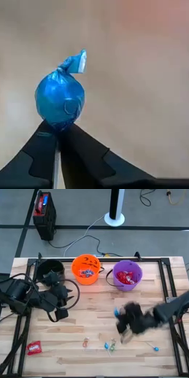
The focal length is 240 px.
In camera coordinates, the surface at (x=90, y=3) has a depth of 35.2 centimetres.
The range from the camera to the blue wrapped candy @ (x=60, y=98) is 8.7 centimetres.
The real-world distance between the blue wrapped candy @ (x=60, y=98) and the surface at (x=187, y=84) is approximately 21.9 centimetres.
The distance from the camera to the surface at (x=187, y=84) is 27.8 centimetres.
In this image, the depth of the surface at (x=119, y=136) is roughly 26.7 centimetres.
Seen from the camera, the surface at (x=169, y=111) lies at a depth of 26.9 centimetres.
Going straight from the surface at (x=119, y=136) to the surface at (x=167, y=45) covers 12.1 centimetres.
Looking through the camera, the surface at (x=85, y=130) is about 27.6 centimetres away.
